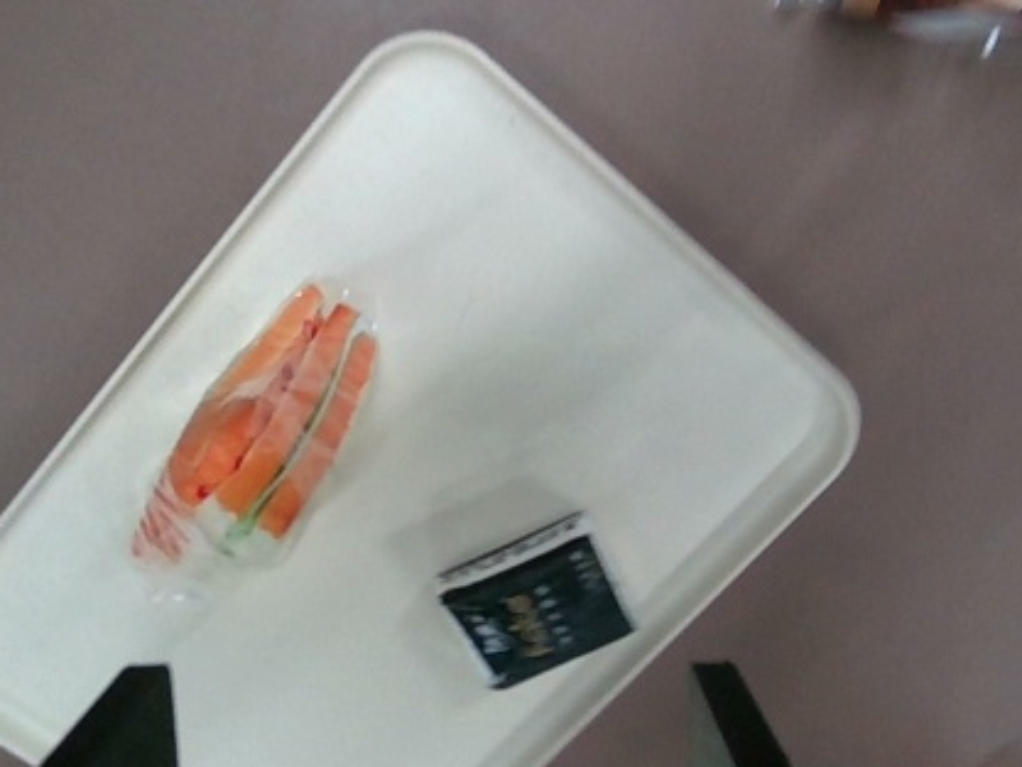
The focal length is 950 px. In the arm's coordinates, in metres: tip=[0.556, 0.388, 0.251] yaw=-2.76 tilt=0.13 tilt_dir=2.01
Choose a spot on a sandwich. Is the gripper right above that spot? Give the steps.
Sandwich: pixel (261, 427)
Spot straight below the gripper: (471, 324)
Gap right in the image ≈ -0.071 m
Gap up in the image ≈ -0.016 m
Image right, in the arm's axes = (cos(yaw), sin(yaw)) = (cos(-2.76), sin(-2.76)) = (-0.928, -0.372)
Image up, in the arm's axes = (-sin(yaw), cos(yaw)) = (0.372, -0.928)
Move = gap right · image right + gap up · image up = -0.071 · (-0.928, -0.372) + (-0.016) · (0.372, -0.928) = (0.060, 0.041) m
Target = tip + move = (0.556, 0.388) + (0.060, 0.041) = (0.616, 0.429) m
Length of the move = √(0.060² + 0.041²) = 0.073 m
Lined up (within 0.02 m)? 0.073 ≥ 0.02, so no
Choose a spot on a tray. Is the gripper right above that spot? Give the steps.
Tray: pixel (513, 292)
Spot straight below the gripper: (471, 324)
Gap right in the image ≈ 0.018 m
Gap up in the image ≈ 0.013 m
Image right, in the arm's axes = (cos(yaw), sin(yaw)) = (cos(-2.76), sin(-2.76)) = (-0.928, -0.372)
Image up, in the arm's axes = (-sin(yaw), cos(yaw)) = (0.372, -0.928)
Move = gap right · image right + gap up · image up = 0.018 · (-0.928, -0.372) + 0.013 · (0.372, -0.928) = (-0.012, -0.019) m
Target = tip + move = (0.556, 0.388) + (-0.012, -0.019) = (0.544, 0.369) m
Length of the move = √((-0.012)² + (-0.019)²) = 0.022 m
Lined up (within 0.02 m)? 0.022 ≥ 0.02, so no
